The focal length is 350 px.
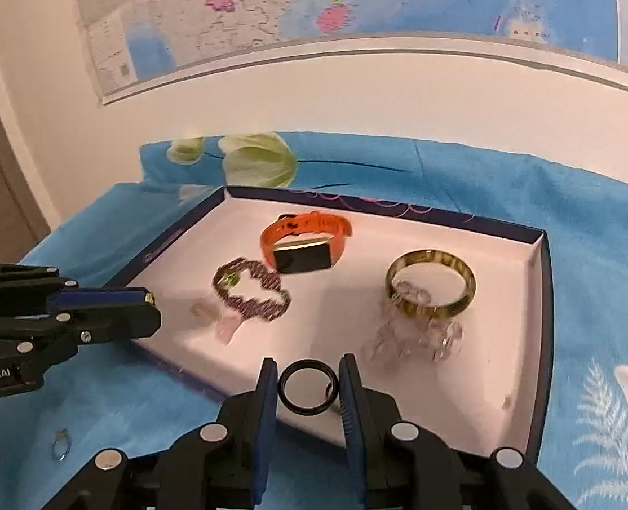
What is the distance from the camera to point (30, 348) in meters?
0.096

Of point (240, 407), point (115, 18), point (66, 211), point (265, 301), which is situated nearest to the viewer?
point (240, 407)

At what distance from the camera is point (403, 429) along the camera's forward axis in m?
0.075

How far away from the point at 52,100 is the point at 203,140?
59.7cm

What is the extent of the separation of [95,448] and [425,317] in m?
0.223

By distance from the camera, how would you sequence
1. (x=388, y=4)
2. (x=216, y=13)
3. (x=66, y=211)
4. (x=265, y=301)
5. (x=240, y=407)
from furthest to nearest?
(x=66, y=211) → (x=216, y=13) → (x=388, y=4) → (x=265, y=301) → (x=240, y=407)

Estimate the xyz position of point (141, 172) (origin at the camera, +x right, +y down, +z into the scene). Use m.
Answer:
(-0.338, -0.168, 0.610)

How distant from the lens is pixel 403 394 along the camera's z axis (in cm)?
16.8

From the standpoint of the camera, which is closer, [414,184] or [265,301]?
[265,301]

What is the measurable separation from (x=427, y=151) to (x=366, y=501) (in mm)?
317

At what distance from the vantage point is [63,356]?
0.112 metres

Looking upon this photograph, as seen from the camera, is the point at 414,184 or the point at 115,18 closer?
the point at 414,184

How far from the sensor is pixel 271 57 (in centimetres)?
35.2

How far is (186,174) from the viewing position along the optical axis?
0.496m

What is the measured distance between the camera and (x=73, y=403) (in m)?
0.185

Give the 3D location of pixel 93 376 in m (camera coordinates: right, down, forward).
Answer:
(-0.161, 0.086, 0.204)

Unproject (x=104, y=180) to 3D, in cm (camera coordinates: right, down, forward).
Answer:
(-50.0, -19.0, 70.9)

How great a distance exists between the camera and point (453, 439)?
142 mm

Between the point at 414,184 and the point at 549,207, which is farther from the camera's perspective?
the point at 414,184

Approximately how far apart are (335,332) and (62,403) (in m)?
0.206

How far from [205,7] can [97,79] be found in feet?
1.079

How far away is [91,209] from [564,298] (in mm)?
587

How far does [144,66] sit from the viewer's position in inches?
17.43
